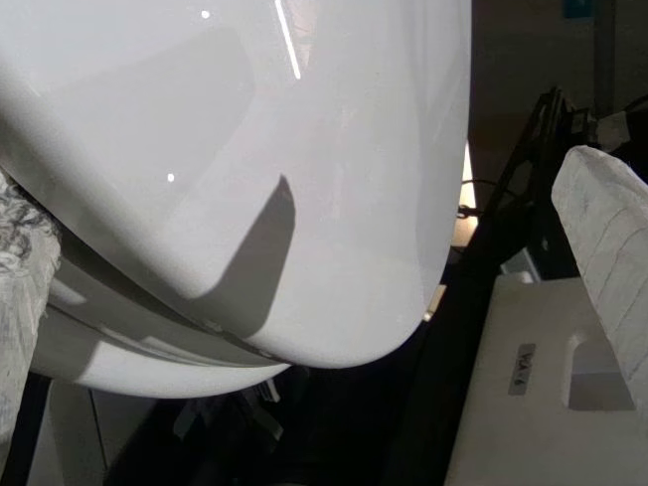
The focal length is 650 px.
Prompt: Which is nearer in depth, the spot at pixel x=536, y=151 or the spot at pixel x=450, y=386?
Options: the spot at pixel x=450, y=386 | the spot at pixel x=536, y=151
Response: the spot at pixel x=450, y=386

Prompt: From the camera's point of view, how much farther is the spot at pixel x=533, y=74 than the spot at pixel x=594, y=425?
Options: 25.0 cm | 42.3 cm | 71.5 cm
Response: 71.5 cm

Prompt: Estimate how far from the lens the spot at pixel x=520, y=75 is.
Options: 161.3 cm | 72.9 cm | 108.4 cm
Response: 108.4 cm

Prompt: Given the spot at pixel x=512, y=281 and the spot at pixel x=531, y=75, return the one farther from the camera.
Options: the spot at pixel x=512, y=281 | the spot at pixel x=531, y=75
Response: the spot at pixel x=531, y=75

Prompt: Could you tell me how far apart the spot at pixel x=450, y=386 and the spot at pixel x=594, y=425 really are?
Options: 6.0 cm | 8.8 cm
Response: 8.8 cm

Prompt: From the spot at pixel x=520, y=75, how far is the spot at pixel x=533, y=74?
Options: 0.9 cm | 2.0 cm
Response: 2.0 cm

